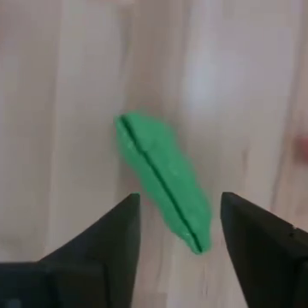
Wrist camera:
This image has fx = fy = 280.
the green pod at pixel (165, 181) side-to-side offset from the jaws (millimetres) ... 5 to the left
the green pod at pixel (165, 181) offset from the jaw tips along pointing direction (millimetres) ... 54
